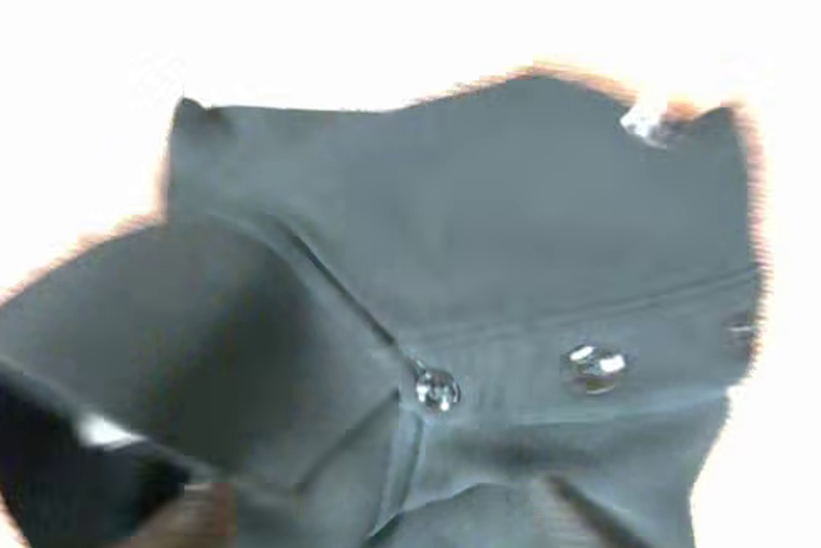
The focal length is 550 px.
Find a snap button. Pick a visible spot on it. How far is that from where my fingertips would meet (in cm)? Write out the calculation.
Where the fingertips would meet: pixel (392, 499), depth ~ 9.5 cm
Snap button: pixel (593, 362), depth ~ 17.0 cm
Ahead = object depth - fingertip depth = 17.0 - 9.5 = 7.5 cm
Right of the fingertips ~ 6.3 cm
Down from the fingertips ~ -1.5 cm
Total distance = sqrt(ahead**2 + right**2 + down**2) = sqrt(7.5**2 + 6.3**2 + (-1.5)**2) = 9.9 cm
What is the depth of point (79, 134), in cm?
24.0
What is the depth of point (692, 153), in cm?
15.6
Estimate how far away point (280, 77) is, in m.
0.208
